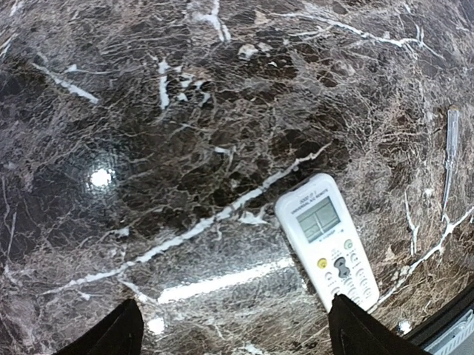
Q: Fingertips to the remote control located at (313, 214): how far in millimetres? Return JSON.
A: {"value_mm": 99}
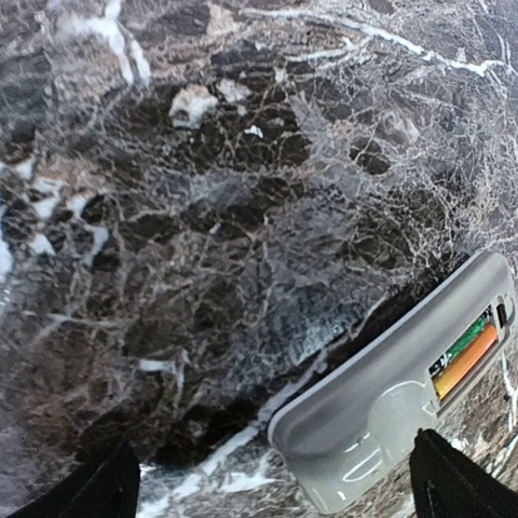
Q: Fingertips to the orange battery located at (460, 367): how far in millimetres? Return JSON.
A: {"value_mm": 87}
